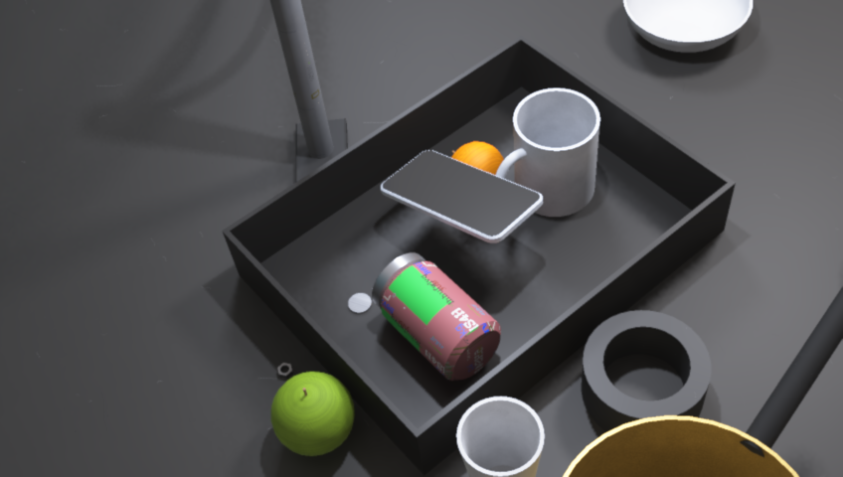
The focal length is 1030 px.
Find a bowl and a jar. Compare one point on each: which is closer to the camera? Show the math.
Bowl: pixel (688, 22), depth ≈ 123.8 cm
Jar: pixel (436, 316), depth ≈ 93.1 cm
Depths: 93.1 < 123.8
Closer to the camera: jar
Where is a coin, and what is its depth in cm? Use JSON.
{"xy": [359, 303], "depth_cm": 102.7}
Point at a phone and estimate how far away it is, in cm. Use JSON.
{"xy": [462, 196], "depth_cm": 100.2}
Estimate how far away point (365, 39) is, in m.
1.275
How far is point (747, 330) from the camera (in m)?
0.976
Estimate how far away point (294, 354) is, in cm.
100.2
